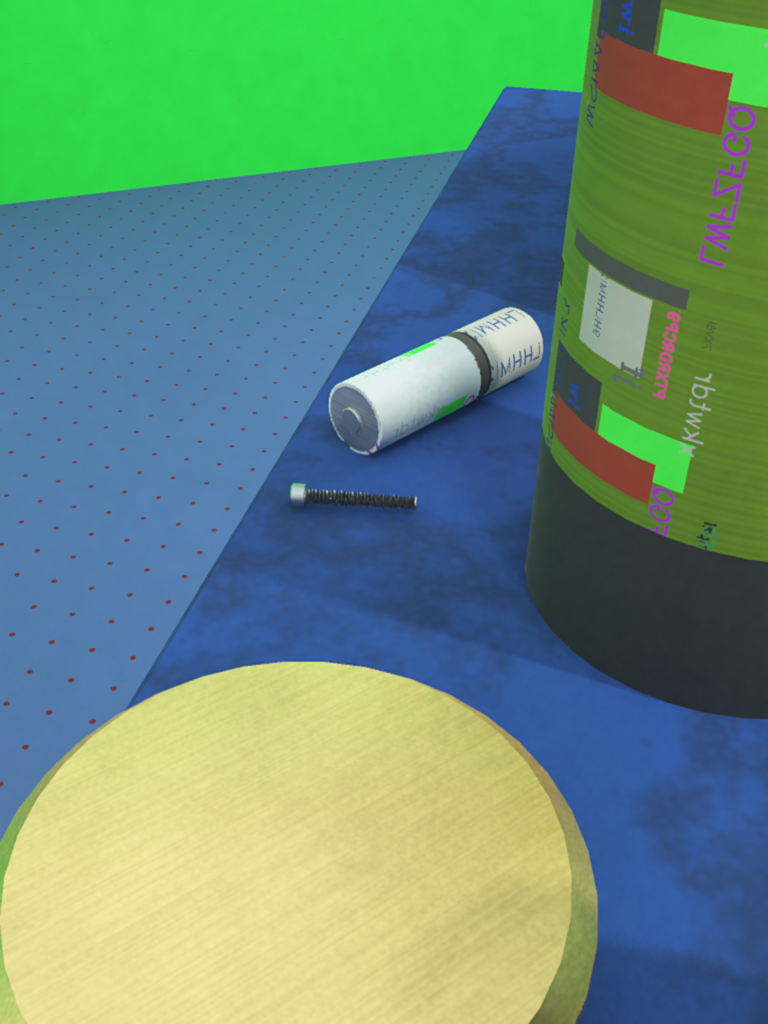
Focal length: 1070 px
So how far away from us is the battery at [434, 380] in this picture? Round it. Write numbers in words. thirty centimetres
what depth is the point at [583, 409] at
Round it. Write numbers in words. twenty-one centimetres
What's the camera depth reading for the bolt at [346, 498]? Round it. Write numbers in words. twenty-seven centimetres
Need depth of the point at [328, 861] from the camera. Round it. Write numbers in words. fifteen centimetres
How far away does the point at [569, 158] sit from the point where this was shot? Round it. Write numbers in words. fifty-one centimetres
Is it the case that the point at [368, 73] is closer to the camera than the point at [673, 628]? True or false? false
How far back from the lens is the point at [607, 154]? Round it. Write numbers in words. eighteen centimetres
